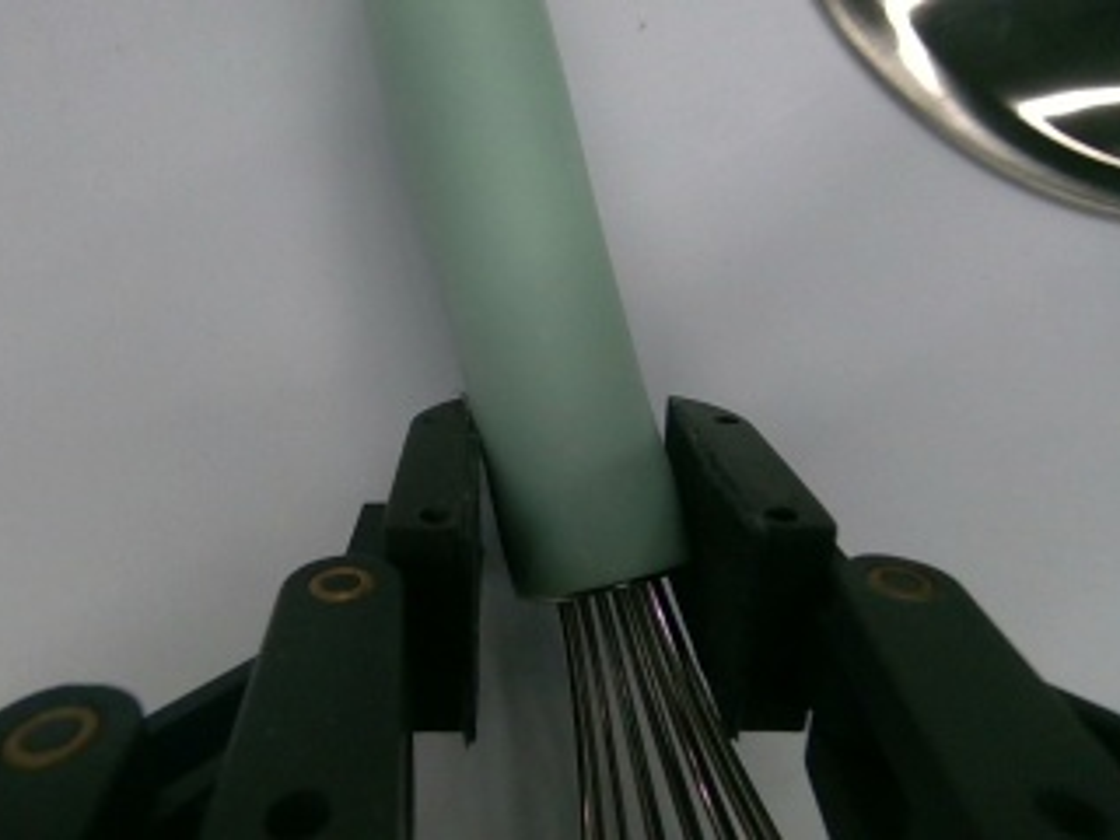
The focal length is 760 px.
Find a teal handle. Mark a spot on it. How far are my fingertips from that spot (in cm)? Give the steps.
Where the fingertips would meet: at (562, 463), depth ≈ 11.2 cm
Teal handle: at (470, 61), depth ≈ 8.3 cm
Forward = object depth − fingertip depth = 8.3 − 11.2 = -2.9 cm
Right of the fingertips ≈ -1.3 cm
Down from the fingertips ≈ -4.6 cm
Total distance = √(forward² + right² + down²) = √((-2.9)² + (-1.3)² + (-4.6)²) = 5.6 cm
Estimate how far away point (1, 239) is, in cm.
11.8
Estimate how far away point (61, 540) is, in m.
0.11
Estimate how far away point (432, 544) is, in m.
0.07
